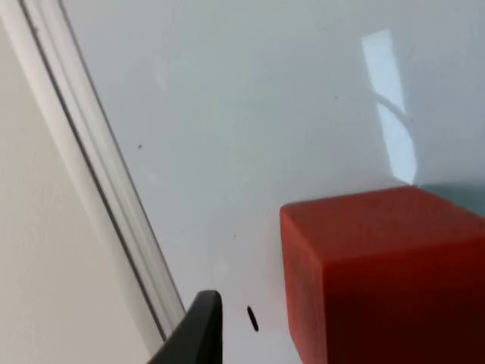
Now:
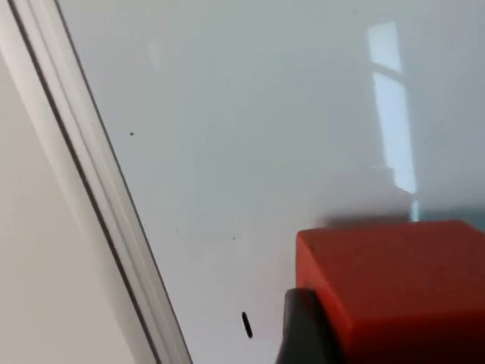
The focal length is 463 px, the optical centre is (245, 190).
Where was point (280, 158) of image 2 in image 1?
[274, 157]
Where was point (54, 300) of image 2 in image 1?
[76, 299]
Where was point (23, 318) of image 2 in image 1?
[49, 317]
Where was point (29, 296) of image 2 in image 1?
[53, 297]
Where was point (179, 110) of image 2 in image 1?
[179, 119]
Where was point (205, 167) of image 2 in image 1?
[206, 169]
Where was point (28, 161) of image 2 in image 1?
[46, 173]
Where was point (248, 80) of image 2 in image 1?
[240, 87]
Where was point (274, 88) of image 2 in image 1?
[264, 93]
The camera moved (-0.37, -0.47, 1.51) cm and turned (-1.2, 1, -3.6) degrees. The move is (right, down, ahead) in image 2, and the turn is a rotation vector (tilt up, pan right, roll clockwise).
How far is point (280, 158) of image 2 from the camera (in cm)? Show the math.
In image 1: (274, 157)
Lens distortion: small
Without the rotation = (274, 157) rotated by (1.2, -1, 3.6) degrees = (268, 149)
Disparity in x = 268 − 280 = -12 px
Pixels from centre = 268 − 245 = 23 px
Depth = (focal length × move right − pixels from centre × move ahead) ÷ disparity = (463 × (-0.37) − 23 × 1.51) ÷ (-12) = (-171.31 − 34.73) ÷ (-12) = -206.04 ÷ (-12) = 17.2 cm
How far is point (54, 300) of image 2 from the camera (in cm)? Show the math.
In image 1: (76, 299)
Lens distortion: small
Without the rotation = (76, 299) rotated by (1.2, -1, 3.6) degrees = (61, 278)
Disparity in y = 278 − 300 = -22 px
Pixels from centre = 278 − 190 = 88 px
Depth = (focal length × move down − pixels from centre × move ahead) ÷ disparity = (463 × (-0.47) − 88 × 1.51) ÷ (-22) = (-217.61 − 132.88) ÷ (-22) = -350.49 ÷ (-22) = 15.9 cm
